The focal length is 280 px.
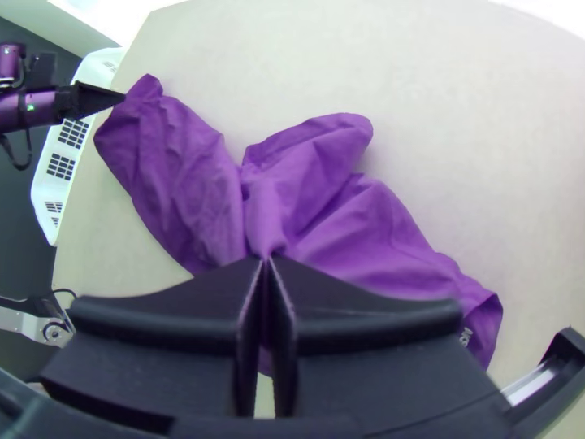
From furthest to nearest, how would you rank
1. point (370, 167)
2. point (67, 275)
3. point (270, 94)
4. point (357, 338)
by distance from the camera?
point (67, 275), point (270, 94), point (370, 167), point (357, 338)

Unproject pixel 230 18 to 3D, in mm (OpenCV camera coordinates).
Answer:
(-92, -312, 345)

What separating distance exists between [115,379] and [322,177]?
197 mm

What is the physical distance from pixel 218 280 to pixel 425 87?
258mm

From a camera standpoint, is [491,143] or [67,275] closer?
[491,143]

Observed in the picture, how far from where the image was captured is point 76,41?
0.763 meters

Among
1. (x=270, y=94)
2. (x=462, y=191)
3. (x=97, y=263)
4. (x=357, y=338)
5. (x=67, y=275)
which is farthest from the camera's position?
(x=67, y=275)

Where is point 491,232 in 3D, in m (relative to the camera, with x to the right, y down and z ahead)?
(0.170, 0.016, 0.195)

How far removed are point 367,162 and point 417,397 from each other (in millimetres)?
233

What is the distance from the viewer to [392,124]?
239 millimetres

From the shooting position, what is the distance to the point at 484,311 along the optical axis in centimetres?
16.9

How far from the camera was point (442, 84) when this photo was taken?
0.721 feet

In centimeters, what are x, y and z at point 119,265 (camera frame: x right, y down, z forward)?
(-27.0, 8.1, 37.9)

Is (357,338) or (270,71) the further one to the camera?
(270,71)

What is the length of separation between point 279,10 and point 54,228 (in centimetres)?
79.3

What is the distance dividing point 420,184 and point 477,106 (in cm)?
9.9

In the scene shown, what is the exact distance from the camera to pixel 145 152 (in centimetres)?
31.4

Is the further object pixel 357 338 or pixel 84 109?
pixel 84 109

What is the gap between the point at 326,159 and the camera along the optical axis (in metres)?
0.213

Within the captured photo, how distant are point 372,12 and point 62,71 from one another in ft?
5.024

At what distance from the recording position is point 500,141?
19.5 cm

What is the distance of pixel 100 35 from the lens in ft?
2.271

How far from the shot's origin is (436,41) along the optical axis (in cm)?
22.2
